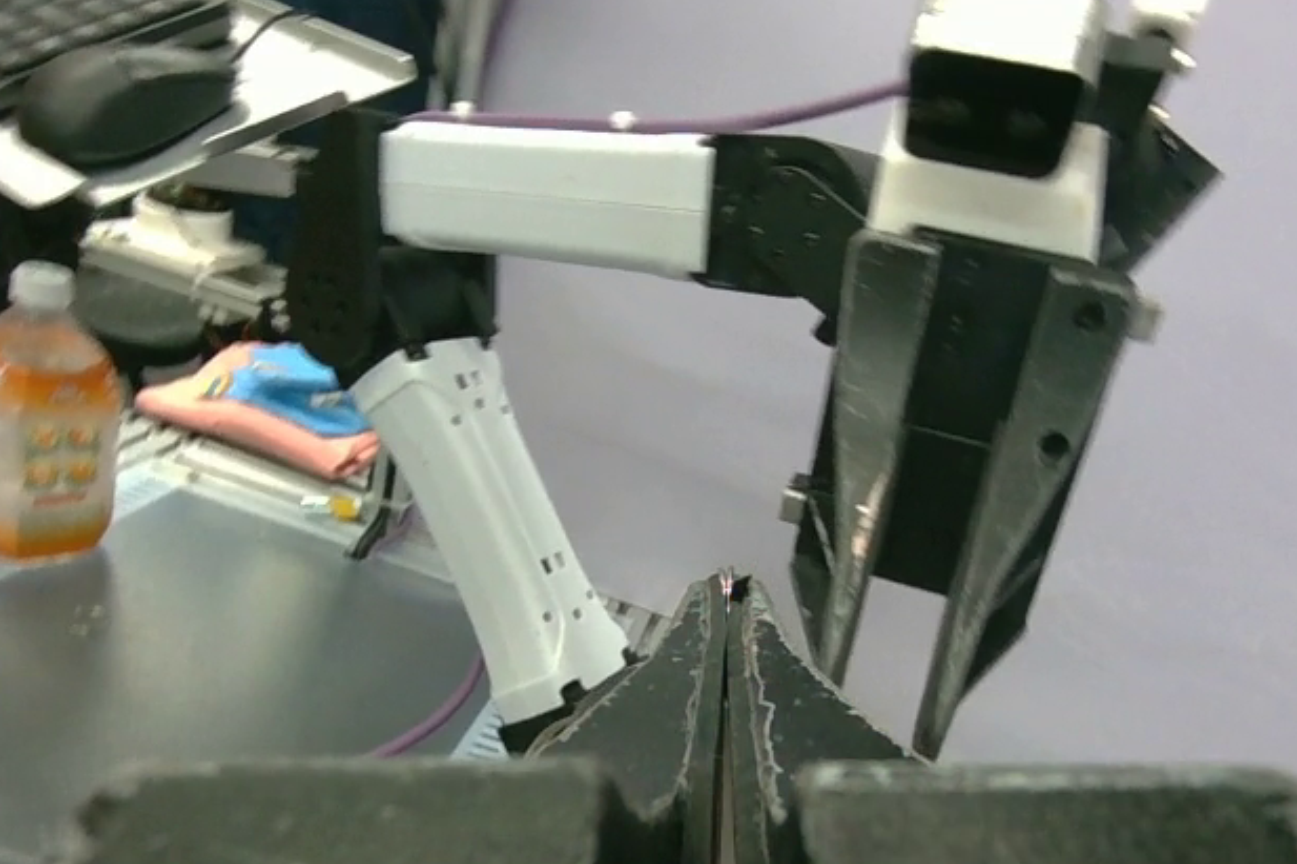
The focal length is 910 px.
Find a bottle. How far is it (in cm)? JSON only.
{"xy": [32, 375], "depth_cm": 57.2}
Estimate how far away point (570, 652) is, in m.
0.462
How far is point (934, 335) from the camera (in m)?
0.235
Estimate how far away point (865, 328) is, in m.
0.227
